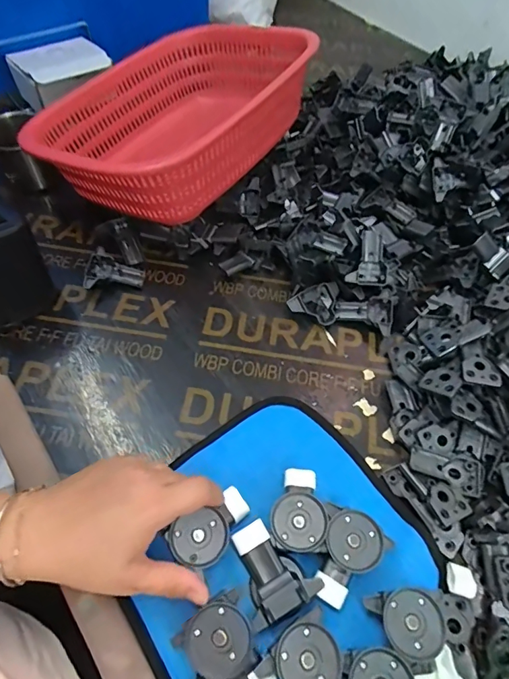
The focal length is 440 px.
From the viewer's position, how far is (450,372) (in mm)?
410

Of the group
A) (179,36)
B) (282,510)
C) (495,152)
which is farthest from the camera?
(179,36)

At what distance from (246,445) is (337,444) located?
0.08 metres

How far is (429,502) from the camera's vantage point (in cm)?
35.7

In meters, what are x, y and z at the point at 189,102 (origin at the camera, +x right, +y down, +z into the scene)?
(-0.094, -0.342, 0.641)

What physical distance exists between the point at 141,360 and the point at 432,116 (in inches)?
18.20

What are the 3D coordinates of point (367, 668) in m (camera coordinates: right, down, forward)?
(0.073, 0.214, 0.289)

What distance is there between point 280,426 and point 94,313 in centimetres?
22.6

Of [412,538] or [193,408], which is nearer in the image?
[412,538]

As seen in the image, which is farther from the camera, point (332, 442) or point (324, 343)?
point (324, 343)

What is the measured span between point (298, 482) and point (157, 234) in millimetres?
319

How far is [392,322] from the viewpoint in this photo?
1.509ft

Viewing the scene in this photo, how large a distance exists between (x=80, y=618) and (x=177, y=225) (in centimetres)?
38.0

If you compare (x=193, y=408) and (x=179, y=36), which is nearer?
(x=193, y=408)

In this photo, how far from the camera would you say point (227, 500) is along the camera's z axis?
13.77 inches

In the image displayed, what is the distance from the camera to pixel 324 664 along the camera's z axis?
28.9 cm

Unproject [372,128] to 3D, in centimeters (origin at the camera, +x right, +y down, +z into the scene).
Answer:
(15.0, -26.8, 56.4)

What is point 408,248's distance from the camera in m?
0.53

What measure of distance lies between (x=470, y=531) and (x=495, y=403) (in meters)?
0.12

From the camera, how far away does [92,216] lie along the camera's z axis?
1.711 feet

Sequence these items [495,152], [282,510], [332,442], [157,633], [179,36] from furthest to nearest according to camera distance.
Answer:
[179,36], [495,152], [332,442], [282,510], [157,633]

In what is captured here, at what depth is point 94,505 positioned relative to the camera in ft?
0.93

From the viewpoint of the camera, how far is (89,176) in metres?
0.44
